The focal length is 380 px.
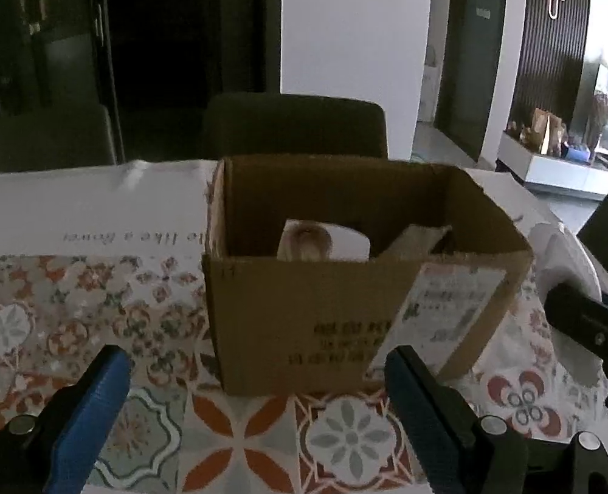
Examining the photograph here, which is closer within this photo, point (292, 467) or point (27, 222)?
point (292, 467)

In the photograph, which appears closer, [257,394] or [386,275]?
[386,275]

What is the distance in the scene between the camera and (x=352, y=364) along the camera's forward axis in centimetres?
28.2

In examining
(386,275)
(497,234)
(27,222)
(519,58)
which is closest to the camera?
(386,275)

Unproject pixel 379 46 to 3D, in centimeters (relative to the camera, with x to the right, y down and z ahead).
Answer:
(32.2, -79.4, 132.2)

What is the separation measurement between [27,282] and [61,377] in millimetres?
171

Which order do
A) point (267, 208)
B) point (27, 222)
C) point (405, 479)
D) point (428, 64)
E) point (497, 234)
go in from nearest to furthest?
point (405, 479) → point (497, 234) → point (267, 208) → point (27, 222) → point (428, 64)

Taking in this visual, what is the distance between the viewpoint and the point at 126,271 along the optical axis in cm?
41.5

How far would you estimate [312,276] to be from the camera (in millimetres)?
219

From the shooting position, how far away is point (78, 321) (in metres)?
0.342

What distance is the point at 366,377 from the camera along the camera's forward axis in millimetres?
298

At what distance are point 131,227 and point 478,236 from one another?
17.38 inches

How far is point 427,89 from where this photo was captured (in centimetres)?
335.3

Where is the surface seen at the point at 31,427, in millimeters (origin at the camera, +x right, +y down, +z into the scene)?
(-61, 42, 61)

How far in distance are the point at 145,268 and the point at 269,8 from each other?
47.15 inches

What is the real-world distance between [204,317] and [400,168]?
0.246 m

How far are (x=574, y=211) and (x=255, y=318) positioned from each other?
293.5 cm

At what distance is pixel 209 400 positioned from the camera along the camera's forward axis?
0.960ft

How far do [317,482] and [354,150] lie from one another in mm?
614

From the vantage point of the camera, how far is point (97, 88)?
1361 mm

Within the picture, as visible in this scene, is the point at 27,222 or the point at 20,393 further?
the point at 27,222

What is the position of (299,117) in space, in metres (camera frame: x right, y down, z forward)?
(-0.005, -0.254, 0.706)

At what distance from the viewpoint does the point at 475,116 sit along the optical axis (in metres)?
2.898
